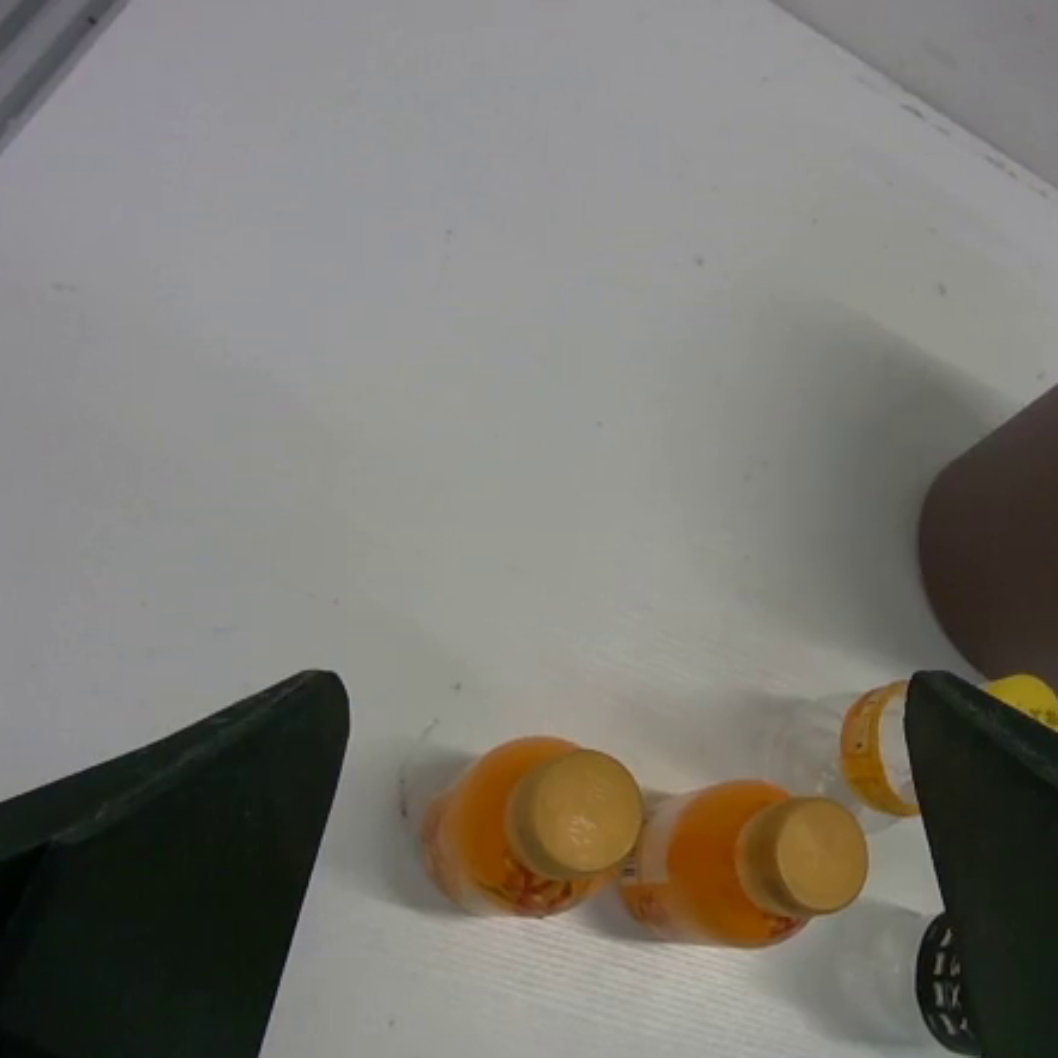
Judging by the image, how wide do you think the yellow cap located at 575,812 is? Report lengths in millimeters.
42 mm.
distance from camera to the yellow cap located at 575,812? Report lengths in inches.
11.1 in.
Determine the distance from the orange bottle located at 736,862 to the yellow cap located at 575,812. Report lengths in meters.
0.070 m.
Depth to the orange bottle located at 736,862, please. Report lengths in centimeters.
32.0 cm.
